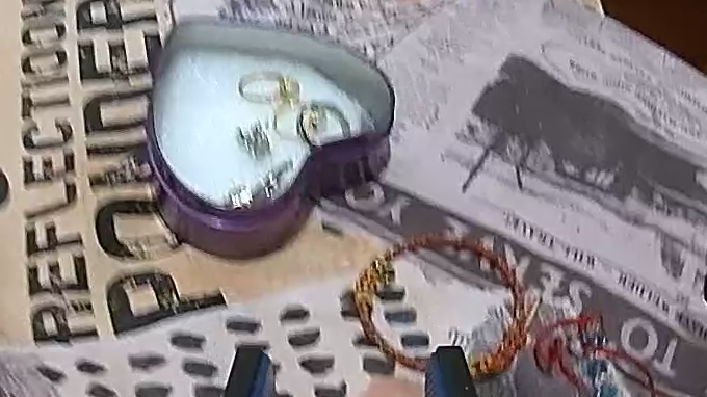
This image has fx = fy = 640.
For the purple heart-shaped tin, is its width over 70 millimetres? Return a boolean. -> True
